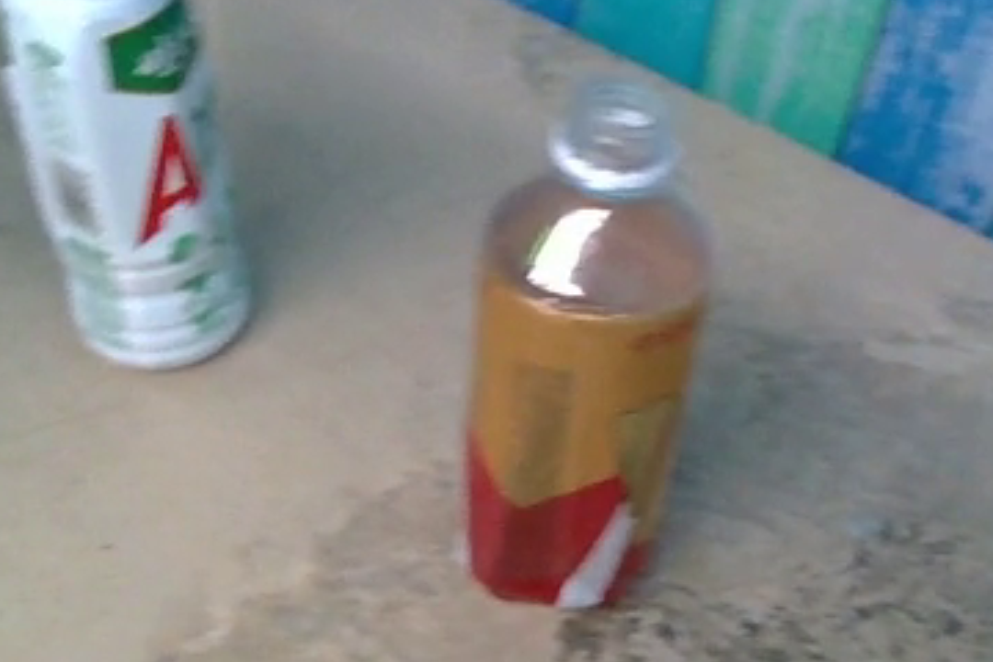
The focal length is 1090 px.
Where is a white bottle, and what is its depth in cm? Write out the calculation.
Location: (103, 62)
Endpoints: (11, 108), (203, 58)
Size in the image = sqrt((203 - 11)^2 + (108 - 58)^2) = 198 px
Physical size: about 6.4 cm
Distance from the camera = focal length * physical size / size in the image = 1090 * 6.4 / 198 = 35.2 cm
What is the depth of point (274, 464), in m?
0.405
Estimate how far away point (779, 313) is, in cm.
49.7
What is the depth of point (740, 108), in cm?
63.2
